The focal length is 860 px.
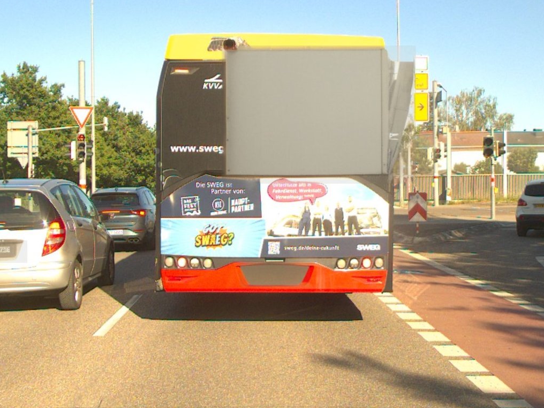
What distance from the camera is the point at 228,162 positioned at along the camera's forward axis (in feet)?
29.5

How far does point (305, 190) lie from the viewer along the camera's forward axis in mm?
9027

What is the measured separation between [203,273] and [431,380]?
2993 mm

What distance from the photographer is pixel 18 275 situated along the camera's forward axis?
10.2m

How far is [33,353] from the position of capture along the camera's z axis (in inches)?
317

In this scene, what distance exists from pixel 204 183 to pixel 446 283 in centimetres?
574

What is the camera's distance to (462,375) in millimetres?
7084

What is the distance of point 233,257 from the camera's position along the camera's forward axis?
9083 mm

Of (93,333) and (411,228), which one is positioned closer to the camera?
(93,333)

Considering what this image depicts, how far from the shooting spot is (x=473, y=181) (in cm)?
6524

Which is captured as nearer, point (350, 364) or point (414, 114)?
point (350, 364)

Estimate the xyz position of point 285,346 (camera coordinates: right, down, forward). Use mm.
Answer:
(126, 1290, 8262)

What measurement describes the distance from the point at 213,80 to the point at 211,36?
0.48 m

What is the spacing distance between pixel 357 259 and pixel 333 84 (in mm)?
1785

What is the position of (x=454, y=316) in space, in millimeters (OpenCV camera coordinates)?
(2143, 1256, 10134)

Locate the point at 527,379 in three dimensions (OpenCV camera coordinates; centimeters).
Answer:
(203, 133, 687)

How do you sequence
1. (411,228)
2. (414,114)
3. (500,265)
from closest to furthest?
(500,265), (411,228), (414,114)

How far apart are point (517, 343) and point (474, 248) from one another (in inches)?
482

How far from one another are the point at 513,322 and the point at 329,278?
2283 millimetres

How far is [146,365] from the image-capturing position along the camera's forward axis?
726 centimetres

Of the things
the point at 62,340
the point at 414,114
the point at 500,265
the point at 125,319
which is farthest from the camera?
the point at 414,114

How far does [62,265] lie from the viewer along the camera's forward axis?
405 inches
